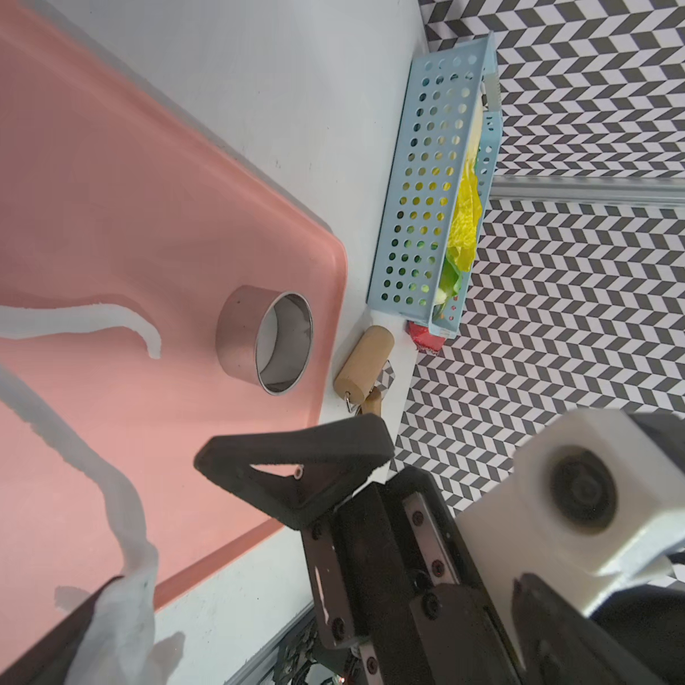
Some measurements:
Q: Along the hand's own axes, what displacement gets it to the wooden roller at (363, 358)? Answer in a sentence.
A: Measured from the fingertips in the gripper's frame, the wooden roller at (363, 358) lies 8.7 cm right, 12.8 cm down and 36.0 cm forward.
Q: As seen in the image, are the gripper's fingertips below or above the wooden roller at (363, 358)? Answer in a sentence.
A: The gripper's fingertips appear below the wooden roller at (363, 358) in the image.
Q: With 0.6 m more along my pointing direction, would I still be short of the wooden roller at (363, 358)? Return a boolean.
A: False
